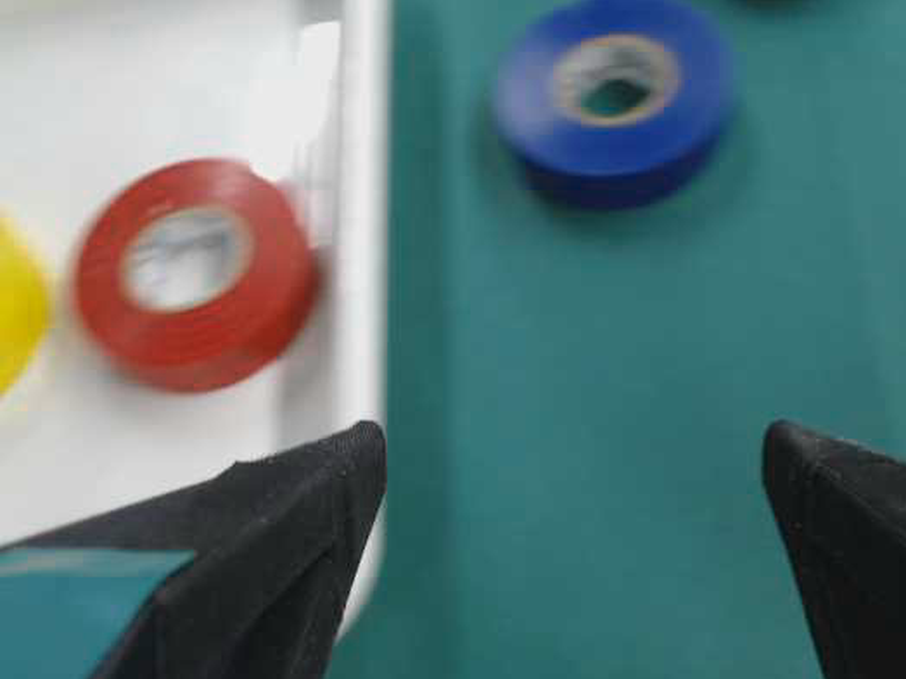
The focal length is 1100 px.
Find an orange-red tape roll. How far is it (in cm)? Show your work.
Pixel: (201, 334)
Edges: (89, 329), (298, 225)
Size in pixels = √((298 - 89)² + (329 - 225)²) = 233 px
True size ≈ 6.9 cm
Depth = focal length · true size / size in pixels = 1100 · 6.9 / 233 = 32.6 cm
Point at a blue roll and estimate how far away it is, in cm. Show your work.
Pixel: (628, 156)
Edges: (495, 102), (730, 102)
Size in pixels = 730 - 495 = 235 px
True size ≈ 7.4 cm
Depth = focal length · true size / size in pixels = 1100 · 7.4 / 235 = 34.6 cm
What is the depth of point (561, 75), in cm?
35.5
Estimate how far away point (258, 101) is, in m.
0.385
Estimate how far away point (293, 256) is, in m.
0.329
